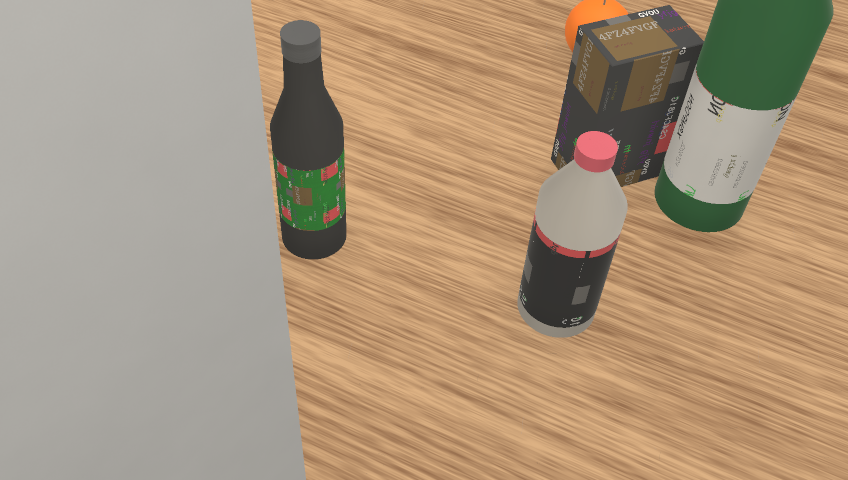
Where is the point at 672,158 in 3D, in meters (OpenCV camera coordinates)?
(0.231, -0.076, 0.868)

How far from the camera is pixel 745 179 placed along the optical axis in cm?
84.1

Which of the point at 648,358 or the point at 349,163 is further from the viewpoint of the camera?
the point at 349,163

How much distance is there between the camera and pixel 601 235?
705 mm

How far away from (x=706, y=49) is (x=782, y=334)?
258mm

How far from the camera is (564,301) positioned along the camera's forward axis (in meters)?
0.766

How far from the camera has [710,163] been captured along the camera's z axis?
82.9cm

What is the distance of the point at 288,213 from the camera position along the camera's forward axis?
0.811 m

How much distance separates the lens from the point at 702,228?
2.918 feet

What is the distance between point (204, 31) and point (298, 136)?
1.330 ft

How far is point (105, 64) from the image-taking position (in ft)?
1.016

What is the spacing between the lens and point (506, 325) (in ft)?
2.663

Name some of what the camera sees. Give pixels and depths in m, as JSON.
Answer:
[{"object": "box", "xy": [628, 88], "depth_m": 0.817}]

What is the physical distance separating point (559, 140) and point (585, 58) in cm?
11.2

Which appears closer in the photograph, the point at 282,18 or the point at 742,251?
the point at 742,251

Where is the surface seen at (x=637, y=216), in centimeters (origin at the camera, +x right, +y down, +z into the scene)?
(20.7, -2.3, 90.2)

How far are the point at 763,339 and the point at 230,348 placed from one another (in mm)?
525

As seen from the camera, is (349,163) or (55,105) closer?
(55,105)
